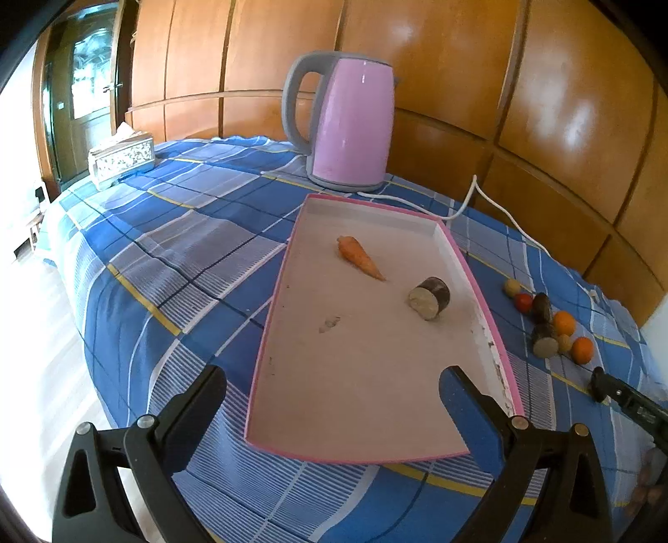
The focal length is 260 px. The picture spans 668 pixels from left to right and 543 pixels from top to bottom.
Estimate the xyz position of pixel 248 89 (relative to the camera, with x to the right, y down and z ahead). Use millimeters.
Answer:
(-241, -583, 545)

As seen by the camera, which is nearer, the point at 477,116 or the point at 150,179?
the point at 477,116

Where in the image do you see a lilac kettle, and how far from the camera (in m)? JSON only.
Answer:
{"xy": [351, 121], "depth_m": 0.338}

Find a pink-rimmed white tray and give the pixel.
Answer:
[474,278]

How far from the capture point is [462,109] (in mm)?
382

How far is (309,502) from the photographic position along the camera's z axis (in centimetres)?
12.4

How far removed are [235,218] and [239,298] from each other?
0.499ft

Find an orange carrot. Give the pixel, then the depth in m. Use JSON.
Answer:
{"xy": [359, 257], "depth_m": 0.260}

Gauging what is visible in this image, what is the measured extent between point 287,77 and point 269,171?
0.20 metres

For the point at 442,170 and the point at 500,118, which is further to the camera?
the point at 442,170

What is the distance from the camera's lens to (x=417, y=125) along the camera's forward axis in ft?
1.48

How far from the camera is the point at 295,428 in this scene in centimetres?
14.6

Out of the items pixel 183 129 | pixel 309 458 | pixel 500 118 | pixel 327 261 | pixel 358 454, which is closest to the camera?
pixel 309 458

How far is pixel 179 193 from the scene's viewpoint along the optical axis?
36.9 centimetres

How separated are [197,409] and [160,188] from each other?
0.48m

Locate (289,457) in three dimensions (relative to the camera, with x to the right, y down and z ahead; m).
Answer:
(-0.022, 0.084, 0.109)

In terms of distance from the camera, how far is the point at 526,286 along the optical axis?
0.32 meters

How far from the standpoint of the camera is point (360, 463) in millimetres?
112

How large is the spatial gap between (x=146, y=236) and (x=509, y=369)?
420 millimetres

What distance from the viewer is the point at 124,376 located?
171mm
